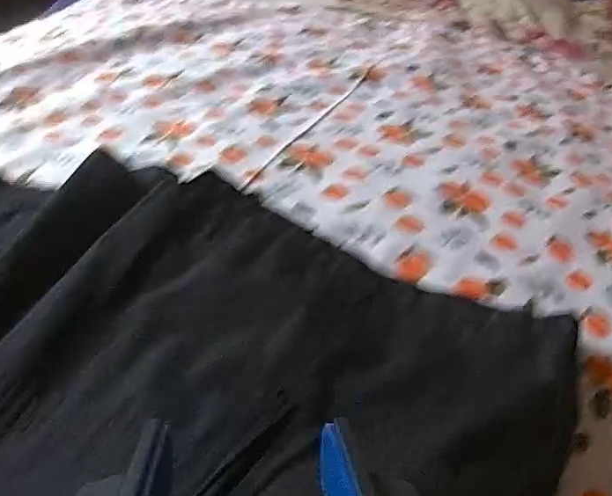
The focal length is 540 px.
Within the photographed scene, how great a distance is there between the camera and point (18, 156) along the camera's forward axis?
1.469 ft

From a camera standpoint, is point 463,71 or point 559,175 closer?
point 559,175

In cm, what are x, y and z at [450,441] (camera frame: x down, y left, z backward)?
(8.5, -6.6, -22.6)

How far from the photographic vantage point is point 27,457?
18.8 centimetres

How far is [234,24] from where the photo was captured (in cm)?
81.5

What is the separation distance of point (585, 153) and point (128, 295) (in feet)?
1.715

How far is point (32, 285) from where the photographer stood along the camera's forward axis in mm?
264

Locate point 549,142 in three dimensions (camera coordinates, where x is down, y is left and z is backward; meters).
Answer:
(-0.124, -0.277, -0.564)

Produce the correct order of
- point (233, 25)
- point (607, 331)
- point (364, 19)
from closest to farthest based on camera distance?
1. point (607, 331)
2. point (233, 25)
3. point (364, 19)

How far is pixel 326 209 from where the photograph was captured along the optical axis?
16.13 inches

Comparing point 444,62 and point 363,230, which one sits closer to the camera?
point 363,230

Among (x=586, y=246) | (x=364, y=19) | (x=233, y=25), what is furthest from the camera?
(x=364, y=19)

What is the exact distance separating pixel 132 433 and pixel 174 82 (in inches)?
19.18

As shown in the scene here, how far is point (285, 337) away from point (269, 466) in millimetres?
79

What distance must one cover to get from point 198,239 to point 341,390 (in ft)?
0.429

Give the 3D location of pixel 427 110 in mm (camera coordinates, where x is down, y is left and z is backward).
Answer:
(-158, -140, -594)

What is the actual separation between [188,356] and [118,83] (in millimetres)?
450

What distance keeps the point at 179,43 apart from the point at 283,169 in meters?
0.384

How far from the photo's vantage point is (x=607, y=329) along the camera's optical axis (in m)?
0.332

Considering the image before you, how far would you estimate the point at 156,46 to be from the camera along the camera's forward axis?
70.9 centimetres

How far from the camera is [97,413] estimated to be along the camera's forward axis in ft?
0.682

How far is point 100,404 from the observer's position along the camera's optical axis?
8.34 inches

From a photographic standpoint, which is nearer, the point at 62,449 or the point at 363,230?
the point at 62,449
